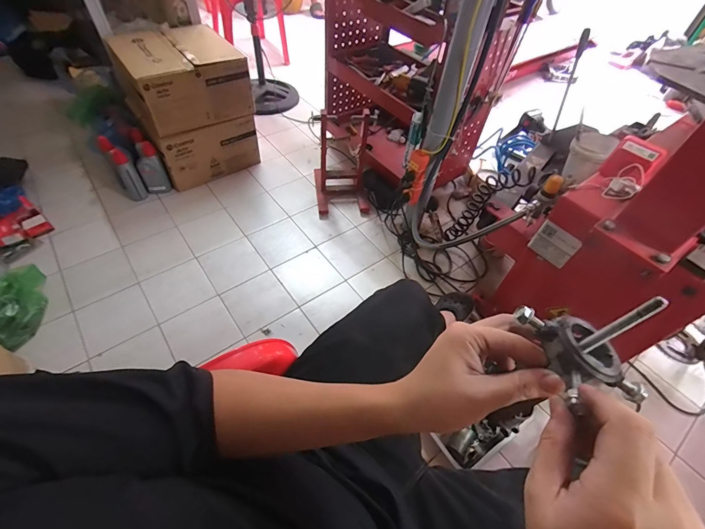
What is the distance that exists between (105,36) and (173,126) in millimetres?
485

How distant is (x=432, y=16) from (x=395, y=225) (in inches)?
28.49

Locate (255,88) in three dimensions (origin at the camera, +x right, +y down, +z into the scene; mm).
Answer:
(-590, -1077, 2069)

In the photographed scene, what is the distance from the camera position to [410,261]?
1333mm

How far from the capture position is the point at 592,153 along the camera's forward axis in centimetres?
98.9

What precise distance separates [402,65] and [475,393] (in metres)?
1.725

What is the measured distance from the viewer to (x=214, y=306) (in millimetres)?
1177

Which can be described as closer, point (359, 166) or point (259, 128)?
point (359, 166)

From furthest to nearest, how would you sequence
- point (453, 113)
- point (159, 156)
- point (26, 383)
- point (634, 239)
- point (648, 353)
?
point (159, 156) > point (648, 353) > point (453, 113) > point (634, 239) > point (26, 383)

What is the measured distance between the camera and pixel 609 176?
0.834 meters

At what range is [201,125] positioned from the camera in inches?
55.07

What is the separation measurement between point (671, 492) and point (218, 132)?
1638mm

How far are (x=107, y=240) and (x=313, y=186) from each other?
0.889 meters

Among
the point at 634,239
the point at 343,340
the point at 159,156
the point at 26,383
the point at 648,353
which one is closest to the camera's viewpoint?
the point at 26,383

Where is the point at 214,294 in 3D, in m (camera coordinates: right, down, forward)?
(-0.495, 0.108, 1.212)

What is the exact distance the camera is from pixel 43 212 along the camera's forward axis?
1.380m

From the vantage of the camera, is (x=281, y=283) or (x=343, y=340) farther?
(x=281, y=283)

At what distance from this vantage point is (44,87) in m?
1.926

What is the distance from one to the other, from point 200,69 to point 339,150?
2.222ft

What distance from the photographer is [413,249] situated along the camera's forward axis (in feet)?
4.470

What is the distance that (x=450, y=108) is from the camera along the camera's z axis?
101.5 cm

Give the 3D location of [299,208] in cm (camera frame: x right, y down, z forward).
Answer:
(-23.2, -24.9, 150.1)
